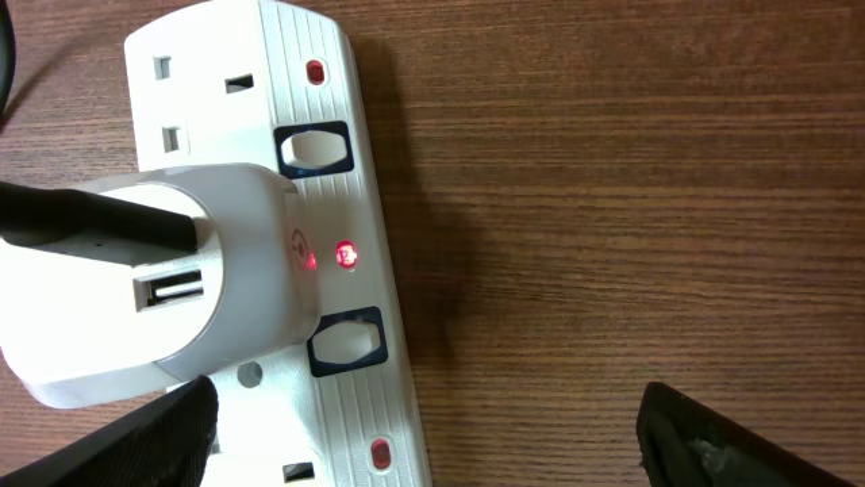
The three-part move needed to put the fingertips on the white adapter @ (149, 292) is 2 inches to the left, 1 inch up and 0 inches forward.
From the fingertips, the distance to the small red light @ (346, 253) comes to 2 inches.
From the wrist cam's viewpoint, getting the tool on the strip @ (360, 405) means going down.
